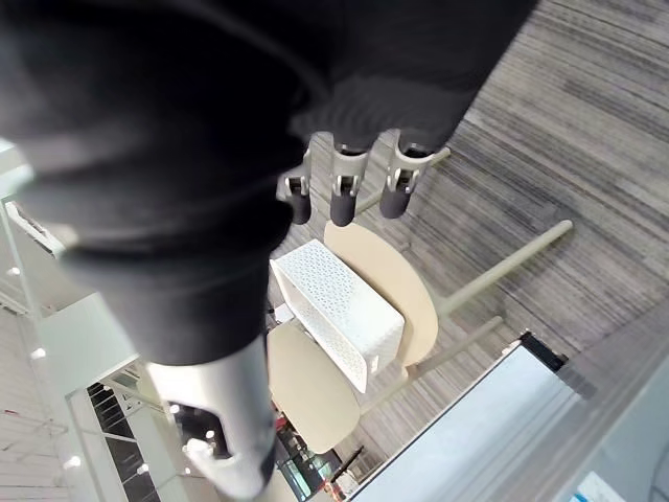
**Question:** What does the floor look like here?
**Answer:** Grey with dark streaks

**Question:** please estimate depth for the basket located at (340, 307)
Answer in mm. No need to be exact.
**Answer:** 772 millimeters

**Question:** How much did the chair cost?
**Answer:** I can't tell the chair's price from a photo.

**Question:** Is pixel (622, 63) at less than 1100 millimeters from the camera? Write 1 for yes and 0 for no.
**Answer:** 1

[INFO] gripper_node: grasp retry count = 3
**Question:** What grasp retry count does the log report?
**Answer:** The log reports a grasp retry count of 3.

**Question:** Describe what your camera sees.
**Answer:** A black and silver robotic hand is in the foreground, with a white perforated basket on a beige chair beyond it and a grey streaked floor around them.

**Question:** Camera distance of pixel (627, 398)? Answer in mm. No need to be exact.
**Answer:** 385 millimeters

